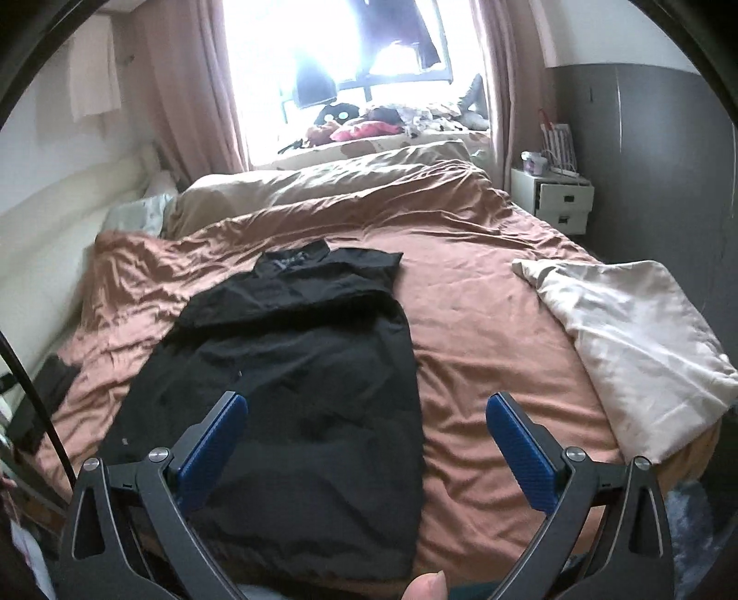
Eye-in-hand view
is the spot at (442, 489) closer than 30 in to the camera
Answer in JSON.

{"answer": true}

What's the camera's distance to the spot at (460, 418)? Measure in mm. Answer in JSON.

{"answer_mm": 377}

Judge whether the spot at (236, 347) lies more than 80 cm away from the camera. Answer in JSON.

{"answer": false}

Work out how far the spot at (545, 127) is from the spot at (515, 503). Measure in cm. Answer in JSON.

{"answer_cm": 189.0}

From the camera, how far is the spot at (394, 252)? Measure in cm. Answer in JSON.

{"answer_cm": 81.8}

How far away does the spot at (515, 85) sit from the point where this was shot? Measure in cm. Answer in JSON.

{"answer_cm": 114.1}

